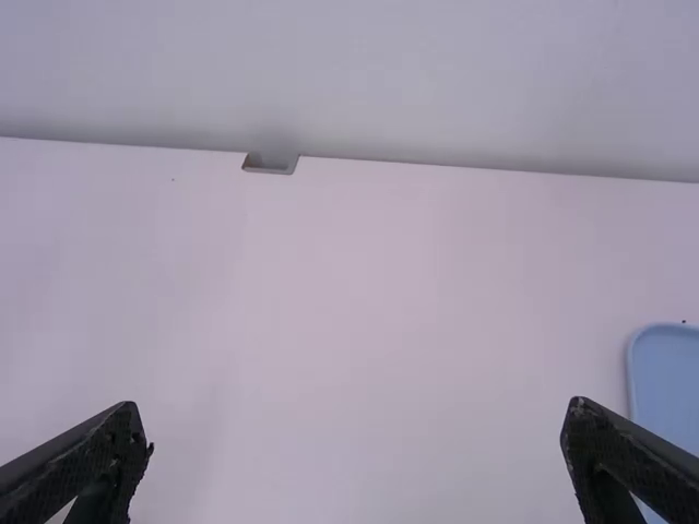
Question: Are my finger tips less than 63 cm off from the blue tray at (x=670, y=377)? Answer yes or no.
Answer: Yes

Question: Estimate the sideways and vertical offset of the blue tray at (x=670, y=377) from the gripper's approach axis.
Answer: 24.4 cm to the right and 14.6 cm down

